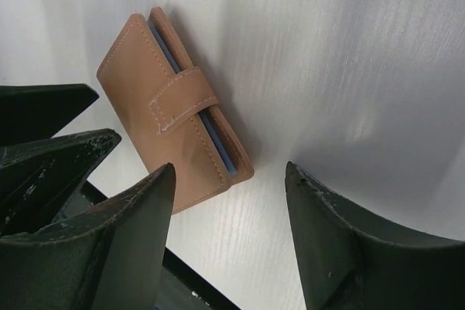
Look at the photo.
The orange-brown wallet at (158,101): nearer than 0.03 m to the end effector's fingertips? nope
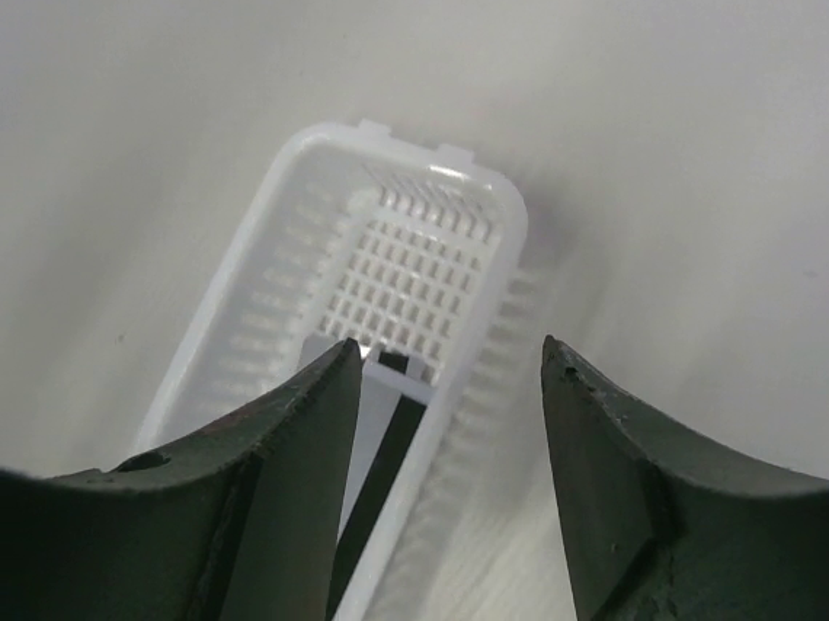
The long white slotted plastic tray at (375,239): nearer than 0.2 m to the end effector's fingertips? yep
